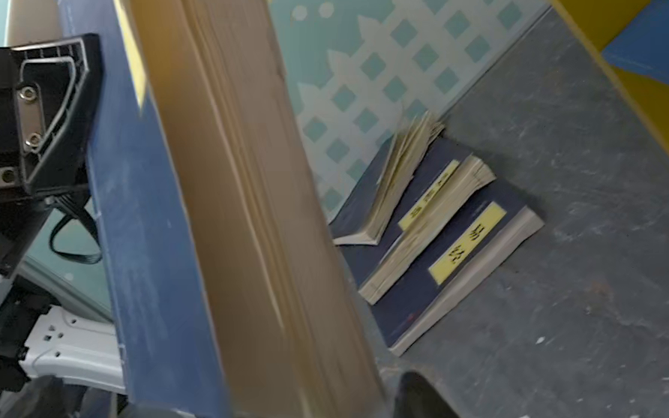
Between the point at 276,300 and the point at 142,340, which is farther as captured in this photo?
the point at 142,340

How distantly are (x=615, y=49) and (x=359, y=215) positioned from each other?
1.147ft

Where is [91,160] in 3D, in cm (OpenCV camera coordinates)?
(-10.1, -1.8, 19.5)

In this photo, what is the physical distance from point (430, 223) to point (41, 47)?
454 mm

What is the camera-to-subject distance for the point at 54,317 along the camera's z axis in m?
0.516

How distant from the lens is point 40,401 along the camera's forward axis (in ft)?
0.268

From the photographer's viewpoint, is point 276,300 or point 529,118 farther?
point 529,118

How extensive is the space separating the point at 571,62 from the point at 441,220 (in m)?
0.224

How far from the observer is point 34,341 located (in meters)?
0.499

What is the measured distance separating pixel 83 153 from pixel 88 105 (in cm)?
2.8

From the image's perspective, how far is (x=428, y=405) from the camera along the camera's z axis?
9.0 centimetres

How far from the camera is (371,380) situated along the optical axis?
0.348ft

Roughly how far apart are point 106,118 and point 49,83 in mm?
59

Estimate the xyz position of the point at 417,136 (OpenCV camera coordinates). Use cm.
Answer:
(10.1, -9.1, 67.5)

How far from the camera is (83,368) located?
0.490 metres

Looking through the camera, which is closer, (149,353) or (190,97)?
(190,97)

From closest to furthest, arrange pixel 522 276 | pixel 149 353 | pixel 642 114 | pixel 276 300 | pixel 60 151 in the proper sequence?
pixel 276 300
pixel 149 353
pixel 60 151
pixel 642 114
pixel 522 276

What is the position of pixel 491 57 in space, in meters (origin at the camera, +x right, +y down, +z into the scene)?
(0.226, -0.215, 0.784)

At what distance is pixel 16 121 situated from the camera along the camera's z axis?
211 mm

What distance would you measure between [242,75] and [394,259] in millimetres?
491

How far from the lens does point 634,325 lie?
1.411ft

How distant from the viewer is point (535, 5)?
0.765 metres

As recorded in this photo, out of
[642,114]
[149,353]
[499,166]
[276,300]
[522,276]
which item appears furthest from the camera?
[499,166]
